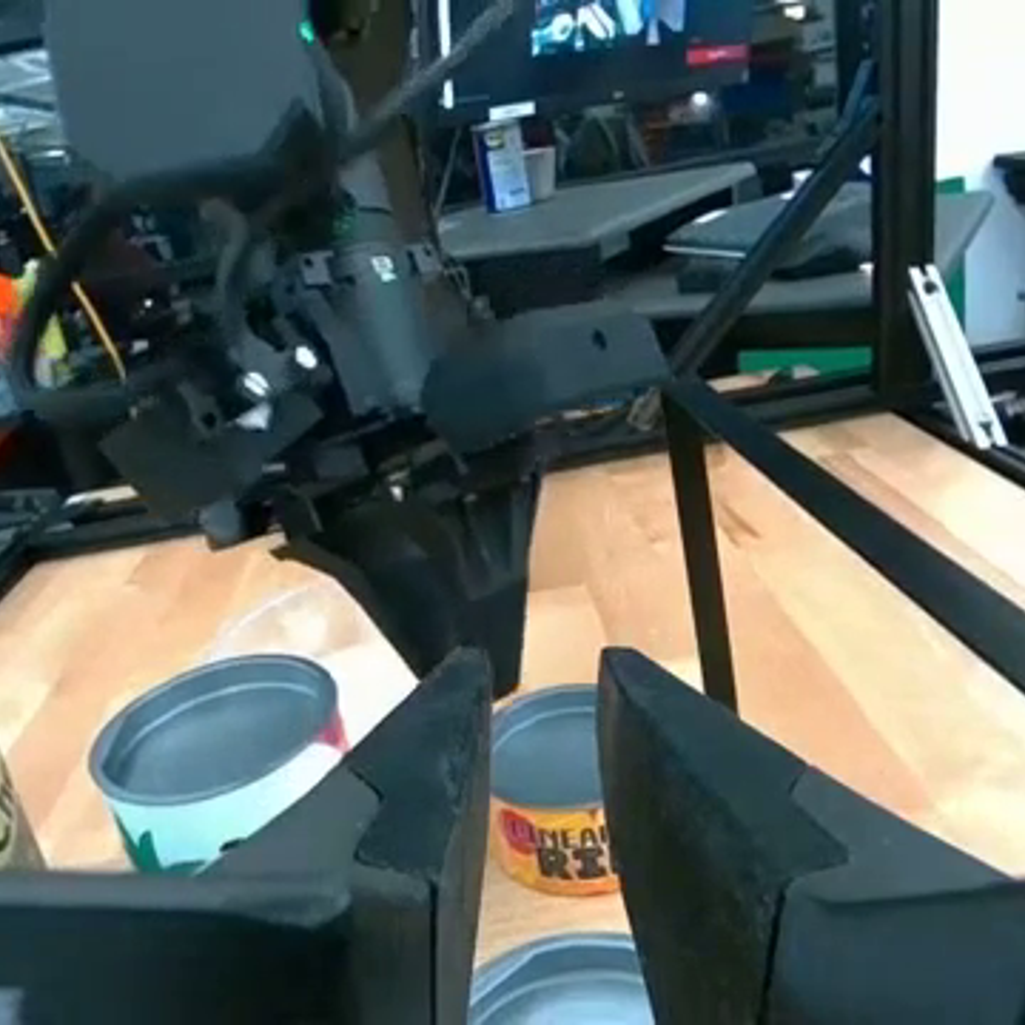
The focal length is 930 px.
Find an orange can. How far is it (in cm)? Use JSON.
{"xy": [548, 829], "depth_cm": 27.3}
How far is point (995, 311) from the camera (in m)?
3.196
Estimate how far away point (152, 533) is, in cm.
76.3
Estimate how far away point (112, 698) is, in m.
0.531
